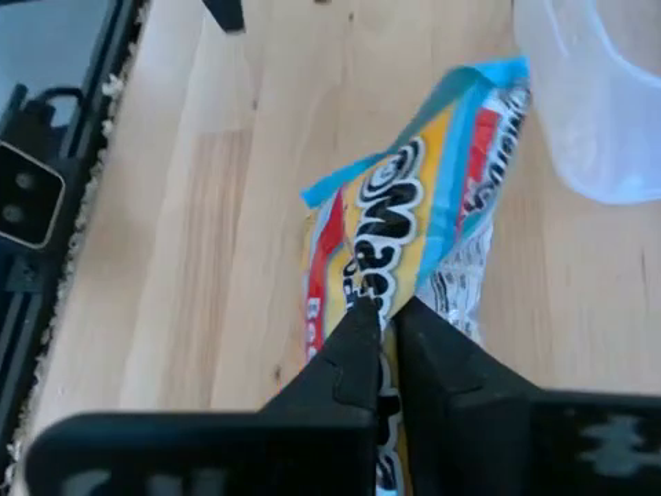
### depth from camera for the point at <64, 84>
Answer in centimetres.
I'd estimate 27.5 centimetres.

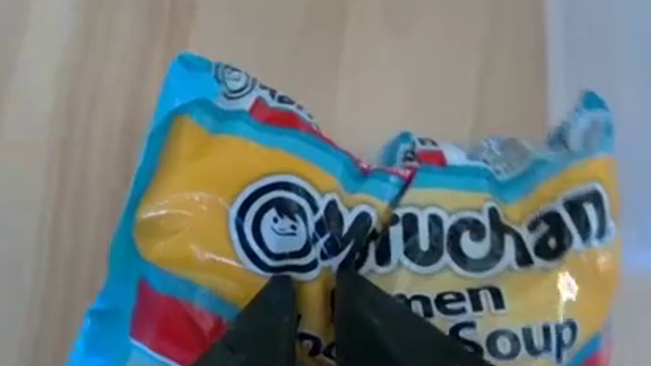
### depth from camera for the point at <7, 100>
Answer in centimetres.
I'd estimate 13.6 centimetres.

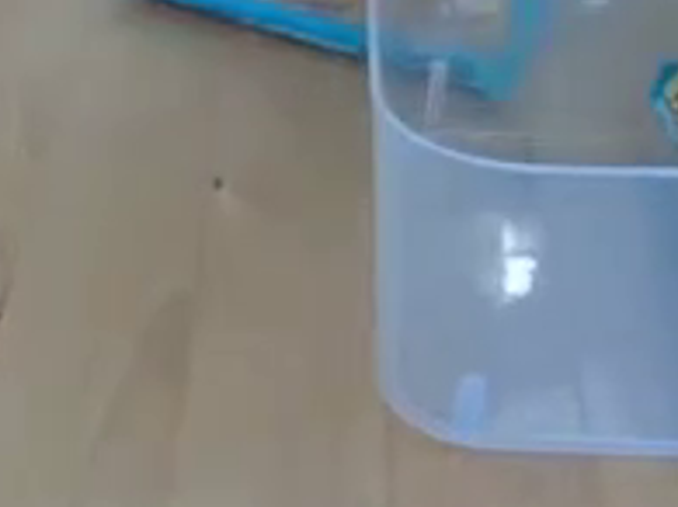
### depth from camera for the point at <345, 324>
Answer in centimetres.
I'd estimate 28.4 centimetres.

